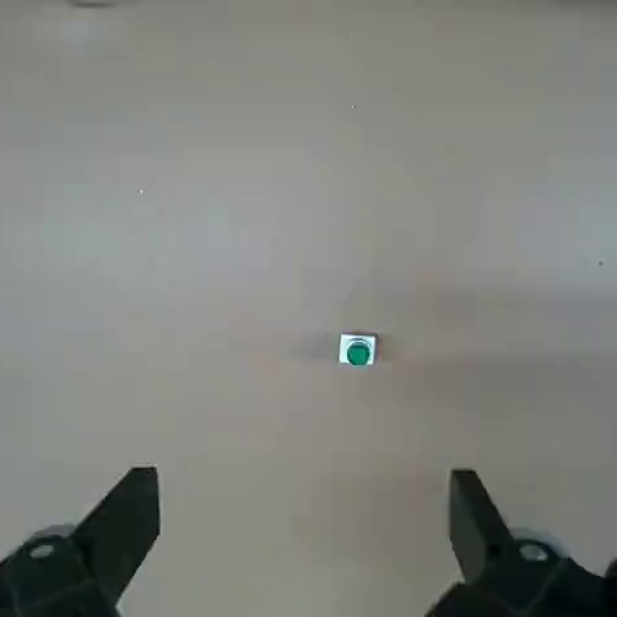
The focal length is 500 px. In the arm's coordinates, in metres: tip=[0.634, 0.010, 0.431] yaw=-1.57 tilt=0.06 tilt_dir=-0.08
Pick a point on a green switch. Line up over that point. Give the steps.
Green switch: at (357, 352)
Where the gripper would land: (331, 334)
Error right in the picture ≈ 0.028 m
Error up in the picture ≈ -0.011 m
Picture right, in the arm's axes = (cos(yaw), sin(yaw)) = (cos(-1.57), sin(-1.57)) = (0.001, -1.000)
Picture up, in the arm's axes = (-sin(yaw), cos(yaw)) = (1.000, 0.001)
Move = error right · picture right + error up · picture up = 0.028 · (0.001, -1.000) + (-0.011) · (1.000, 0.001) = (-0.011, -0.028) m
Target = tip + move = (0.634, 0.010) + (-0.011, -0.028) = (0.623, -0.018) m
Distance to move = √((-0.011)² + (-0.028)²) = 0.030 m
Lined up before moving (within 0.02 m)? 0.030 ≥ 0.02, so no
